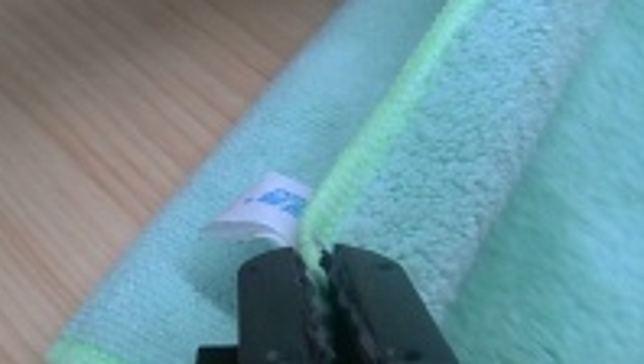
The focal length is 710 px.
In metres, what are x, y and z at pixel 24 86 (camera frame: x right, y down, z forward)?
(-0.095, -0.031, 0.222)

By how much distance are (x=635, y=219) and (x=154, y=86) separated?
5.73 inches

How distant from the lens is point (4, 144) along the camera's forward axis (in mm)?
208

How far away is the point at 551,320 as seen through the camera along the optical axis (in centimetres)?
17.9

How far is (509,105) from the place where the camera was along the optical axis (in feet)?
0.57

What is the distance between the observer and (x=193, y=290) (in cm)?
16.5

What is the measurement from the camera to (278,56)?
23.5cm

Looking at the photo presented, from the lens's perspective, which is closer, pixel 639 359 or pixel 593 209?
pixel 639 359

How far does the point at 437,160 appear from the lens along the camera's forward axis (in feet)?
0.51

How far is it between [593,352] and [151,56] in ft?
0.52

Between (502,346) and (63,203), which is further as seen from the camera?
(63,203)

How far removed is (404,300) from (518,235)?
110 millimetres

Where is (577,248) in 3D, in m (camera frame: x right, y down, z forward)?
(0.066, 0.018, 0.192)

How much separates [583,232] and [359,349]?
0.13m

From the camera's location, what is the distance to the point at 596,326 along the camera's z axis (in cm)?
17.8

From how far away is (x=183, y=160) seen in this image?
0.678 feet

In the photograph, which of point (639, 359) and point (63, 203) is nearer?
point (639, 359)

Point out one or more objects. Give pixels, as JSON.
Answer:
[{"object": "small white label", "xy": [265, 203]}]
